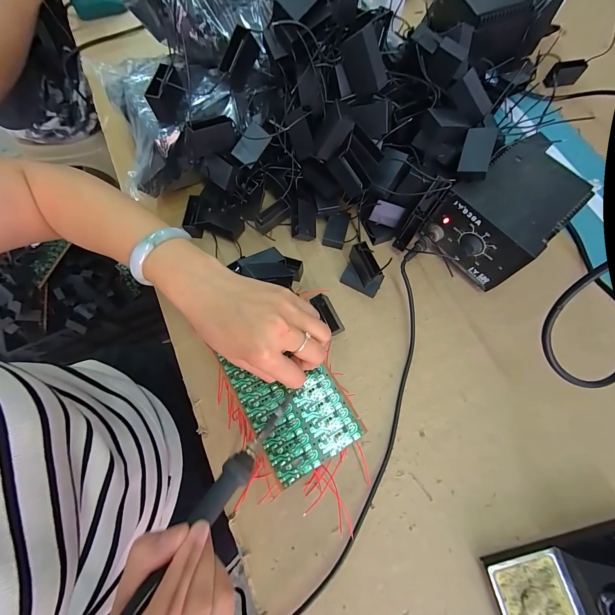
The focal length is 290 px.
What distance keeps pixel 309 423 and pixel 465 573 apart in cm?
21.2

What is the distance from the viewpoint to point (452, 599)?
0.272 meters

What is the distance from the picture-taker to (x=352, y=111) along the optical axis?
0.309 meters

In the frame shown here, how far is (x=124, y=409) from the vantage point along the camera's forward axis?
0.344m

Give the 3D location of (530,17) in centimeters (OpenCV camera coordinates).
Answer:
(33.3, -43.3, 42.7)

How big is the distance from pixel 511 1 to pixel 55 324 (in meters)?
1.133

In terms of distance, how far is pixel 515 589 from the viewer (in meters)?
0.263

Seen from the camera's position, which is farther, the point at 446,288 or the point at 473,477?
the point at 446,288

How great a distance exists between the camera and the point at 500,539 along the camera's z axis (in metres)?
0.289

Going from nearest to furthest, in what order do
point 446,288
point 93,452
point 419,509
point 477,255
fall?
point 93,452 → point 419,509 → point 477,255 → point 446,288

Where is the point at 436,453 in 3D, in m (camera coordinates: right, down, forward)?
(0.141, 0.160, 0.314)

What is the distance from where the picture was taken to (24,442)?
0.196m

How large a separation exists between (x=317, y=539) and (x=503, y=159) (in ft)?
1.511

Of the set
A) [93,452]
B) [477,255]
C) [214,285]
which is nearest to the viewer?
[214,285]

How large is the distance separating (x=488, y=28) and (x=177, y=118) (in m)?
0.473

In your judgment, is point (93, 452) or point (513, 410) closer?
point (93, 452)

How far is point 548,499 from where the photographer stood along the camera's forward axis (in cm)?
30.2

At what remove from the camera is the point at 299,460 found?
0.266 metres

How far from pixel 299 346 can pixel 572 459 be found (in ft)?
1.117

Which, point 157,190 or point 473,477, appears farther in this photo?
point 157,190

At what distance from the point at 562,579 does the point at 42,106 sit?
1296 millimetres

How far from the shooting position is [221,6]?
1.018 ft

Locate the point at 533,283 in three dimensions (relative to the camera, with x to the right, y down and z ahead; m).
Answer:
(0.289, -0.030, 0.366)
